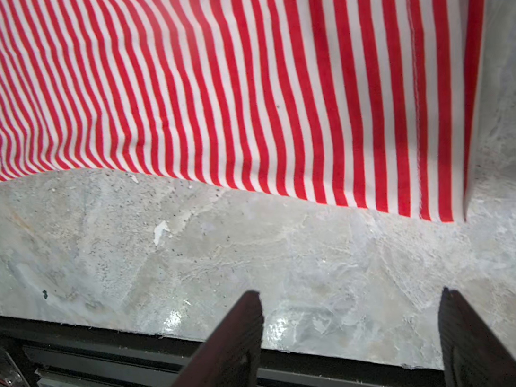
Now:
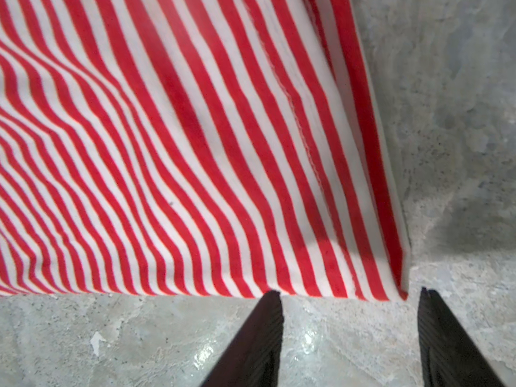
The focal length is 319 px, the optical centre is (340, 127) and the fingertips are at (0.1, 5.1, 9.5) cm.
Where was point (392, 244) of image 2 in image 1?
[466, 174]
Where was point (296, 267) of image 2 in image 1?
[372, 181]
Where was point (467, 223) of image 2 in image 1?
out of view
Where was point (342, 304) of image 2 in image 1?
[404, 225]
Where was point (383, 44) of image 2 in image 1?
out of view
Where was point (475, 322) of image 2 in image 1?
out of view
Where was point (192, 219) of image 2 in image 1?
[290, 124]
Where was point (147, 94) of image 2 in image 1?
[294, 7]
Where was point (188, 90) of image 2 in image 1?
[325, 10]
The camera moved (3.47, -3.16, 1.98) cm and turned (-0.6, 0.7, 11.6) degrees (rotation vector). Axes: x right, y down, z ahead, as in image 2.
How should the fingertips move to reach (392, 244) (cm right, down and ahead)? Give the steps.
Same point in image 1: (466, 174)
Lens distortion: small
Corrected for the turn = (466, 174) rotated by (0.6, -0.7, -11.6) degrees = (468, 145)
Disparity in y = 145 − 244 = -99 px
Pixels from centre = 145 − 127 = 18 px
Depth = (focal length × move down − pixels from centre × move ahead) / disparity = (319 × (-3.16) − 18 × 1.98) / (-99) = (-1008.04 − 35.64) / (-99) = -1043.68 / (-99) = 10.5 cm
Right of the camera ≈ 1.7 cm
Down from the camera ≈ 3.6 cm
From the fingertips = (right, down, depth) − fingertips = (1.7, 3.6, 10.5) − (0.1, 5.1, 9.5) = (1.6, -1.5, 1.0) cm
Is that point where the fingertips would close? no
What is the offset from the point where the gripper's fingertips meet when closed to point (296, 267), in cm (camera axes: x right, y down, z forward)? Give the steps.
Same point in image 1: (372, 181)
Lens distortion: small
Corrected for the turn = (372, 181) rotated by (0.6, -0.7, -11.6) degrees = (378, 170)
Disparity in y = 170 − 267 = -97 px
Pixels from centre = 170 − 127 = 43 px
Depth = (focal length × move down − pixels from centre × move ahead) / disparity = (319 × (-3.16) − 43 × 1.98) / (-97) = (-1008.04 − 85.14) / (-97) = -1093.18 / (-97) = 11.3 cm
Right of the camera ≈ -1.6 cm
Down from the camera ≈ 4.6 cm
From the fingertips = (right, down, depth) − fingertips = (-1.6, 4.6, 11.3) − (0.1, 5.1, 9.5) = (-1.7, -0.5, 1.8) cm
Is that point where the fingertips would close? no
